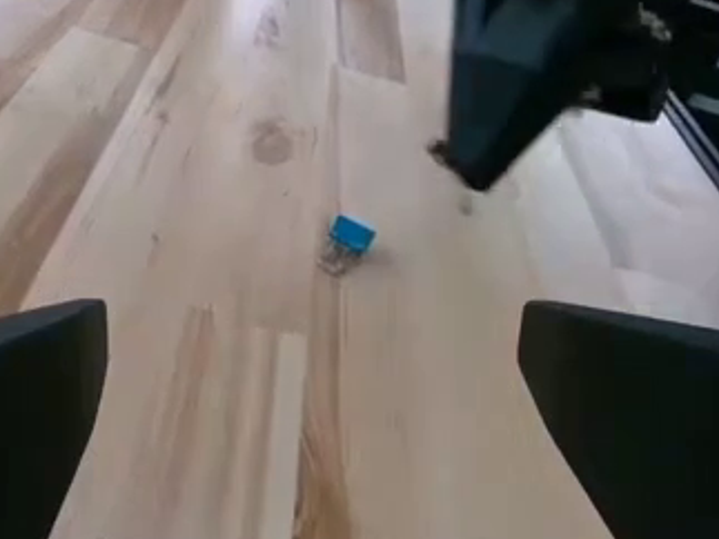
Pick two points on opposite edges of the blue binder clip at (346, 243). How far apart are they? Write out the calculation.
Real span ≈ 2.3 cm
Opposite edges: (332, 273), (358, 221)
Span in the image = sqrt((358 - 332)^2 + (273 - 221)^2) = 58 px
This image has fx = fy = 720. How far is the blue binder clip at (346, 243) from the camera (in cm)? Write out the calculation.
Distance from the camera = focal length * real span / span in the image = 720 * 2.3 / 58 = 28.6 cm
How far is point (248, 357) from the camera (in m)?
0.228
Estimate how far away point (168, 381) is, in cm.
21.2
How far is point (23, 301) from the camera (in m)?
0.222
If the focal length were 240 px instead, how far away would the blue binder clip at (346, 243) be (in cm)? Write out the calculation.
Distance from the camera = focal length * real span / span in the image = 240 * 2.3 / 58 = 9.5 cm
